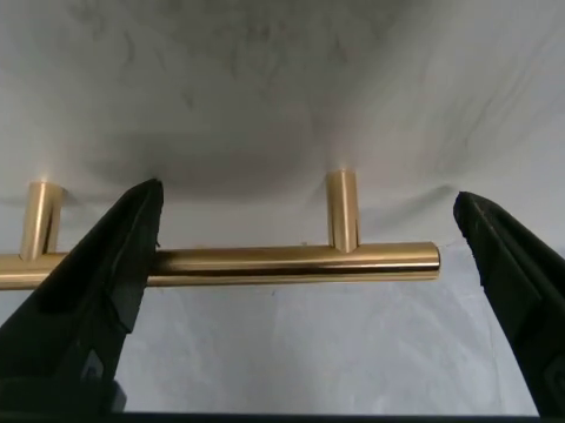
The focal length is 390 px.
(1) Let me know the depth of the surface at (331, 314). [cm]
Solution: 50.4 centimetres
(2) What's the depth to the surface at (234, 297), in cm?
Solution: 51.4 centimetres
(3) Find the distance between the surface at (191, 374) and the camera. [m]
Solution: 0.499 metres
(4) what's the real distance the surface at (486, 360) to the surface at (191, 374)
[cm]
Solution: 37.9 centimetres
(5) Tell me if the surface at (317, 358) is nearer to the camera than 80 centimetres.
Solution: Yes
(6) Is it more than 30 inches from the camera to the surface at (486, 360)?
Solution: No
